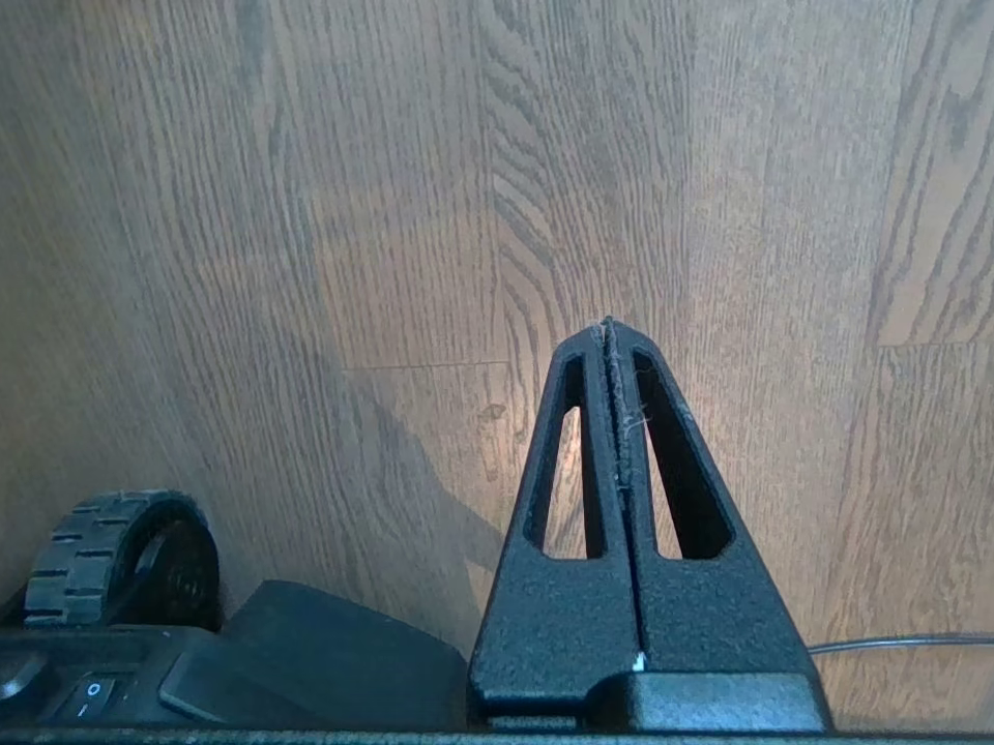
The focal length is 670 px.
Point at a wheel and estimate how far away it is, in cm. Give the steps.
Pixel: (127, 560)
Edge pixels: (37, 557), (216, 560)
Size in the image = sqrt((216 - 37)**2 + (560 - 557)**2) = 179 px
True size ~ 12.2 cm
Depth = focal length * true size / size in the image = 670 * 12.2 / 179 = 45.7 cm
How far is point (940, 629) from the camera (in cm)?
56.2
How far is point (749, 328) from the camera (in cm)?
45.9
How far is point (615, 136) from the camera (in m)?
0.413
